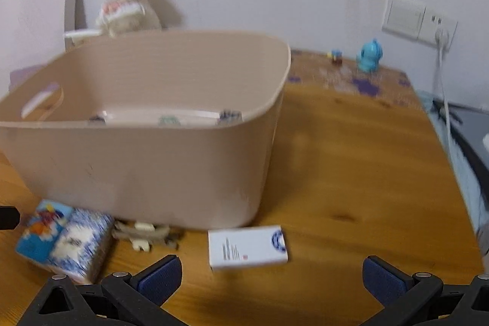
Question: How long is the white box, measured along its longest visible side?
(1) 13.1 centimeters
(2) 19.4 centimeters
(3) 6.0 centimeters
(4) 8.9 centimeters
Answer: (3)

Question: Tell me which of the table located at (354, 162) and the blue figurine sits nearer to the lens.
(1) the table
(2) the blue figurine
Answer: (1)

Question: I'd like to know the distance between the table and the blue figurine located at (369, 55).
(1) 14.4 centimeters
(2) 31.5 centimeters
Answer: (2)

